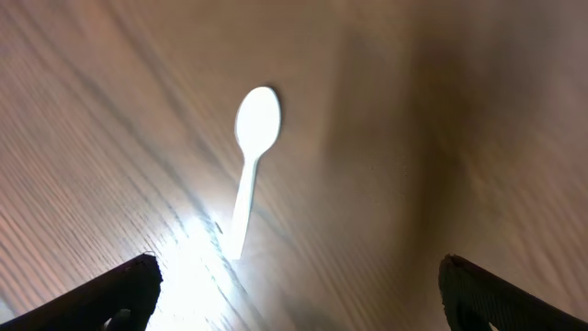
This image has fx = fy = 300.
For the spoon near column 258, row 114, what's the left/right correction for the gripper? Something like 3.6cm to the left.
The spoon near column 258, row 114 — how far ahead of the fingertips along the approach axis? The spoon near column 258, row 114: 21.0cm.
